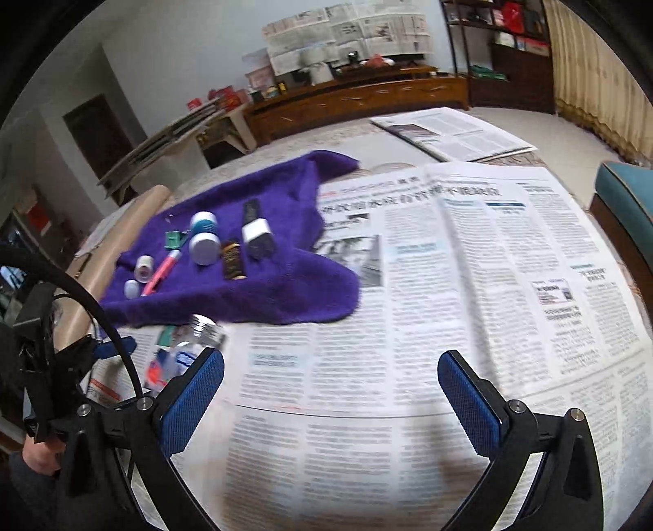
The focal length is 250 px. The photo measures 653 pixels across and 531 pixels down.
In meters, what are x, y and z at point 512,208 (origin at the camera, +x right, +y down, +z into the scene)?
(0.187, -0.073, 0.203)

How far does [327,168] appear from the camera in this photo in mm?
309

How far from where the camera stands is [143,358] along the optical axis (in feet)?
0.71

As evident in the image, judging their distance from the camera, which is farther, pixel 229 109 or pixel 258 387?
pixel 229 109

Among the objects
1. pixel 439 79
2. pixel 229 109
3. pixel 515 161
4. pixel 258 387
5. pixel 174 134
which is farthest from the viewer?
pixel 229 109

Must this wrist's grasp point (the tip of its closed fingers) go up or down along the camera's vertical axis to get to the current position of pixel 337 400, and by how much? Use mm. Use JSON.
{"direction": "down", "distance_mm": 41}

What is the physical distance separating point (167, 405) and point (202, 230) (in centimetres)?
24.5

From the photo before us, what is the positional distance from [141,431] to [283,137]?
7.371 ft

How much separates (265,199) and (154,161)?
4.521ft

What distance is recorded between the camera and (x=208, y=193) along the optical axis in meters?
0.35

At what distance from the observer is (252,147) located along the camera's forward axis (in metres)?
1.88

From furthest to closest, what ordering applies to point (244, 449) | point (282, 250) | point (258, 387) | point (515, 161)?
point (515, 161) → point (282, 250) → point (258, 387) → point (244, 449)

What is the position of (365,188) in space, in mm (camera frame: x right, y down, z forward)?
(41, -108, 286)

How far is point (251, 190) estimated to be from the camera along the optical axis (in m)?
0.34

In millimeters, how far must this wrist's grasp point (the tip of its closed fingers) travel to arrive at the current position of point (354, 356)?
42

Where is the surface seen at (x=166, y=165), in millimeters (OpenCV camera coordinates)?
(-985, -682, 1157)

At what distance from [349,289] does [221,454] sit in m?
0.16

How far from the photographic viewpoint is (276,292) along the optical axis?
7.19 inches

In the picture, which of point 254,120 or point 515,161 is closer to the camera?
point 515,161

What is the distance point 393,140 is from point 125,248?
1.927 ft

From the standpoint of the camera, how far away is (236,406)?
0.527 feet

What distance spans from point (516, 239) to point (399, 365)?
0.16 metres

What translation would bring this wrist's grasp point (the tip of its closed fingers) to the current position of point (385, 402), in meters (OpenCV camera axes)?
(0.032, 0.039, 0.010)

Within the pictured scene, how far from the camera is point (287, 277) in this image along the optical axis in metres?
0.18

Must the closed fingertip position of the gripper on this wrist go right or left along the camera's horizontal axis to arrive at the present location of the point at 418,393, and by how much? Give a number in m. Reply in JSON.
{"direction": "right", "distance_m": 0.053}

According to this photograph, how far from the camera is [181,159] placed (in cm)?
124.2

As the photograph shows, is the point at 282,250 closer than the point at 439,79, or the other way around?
the point at 282,250
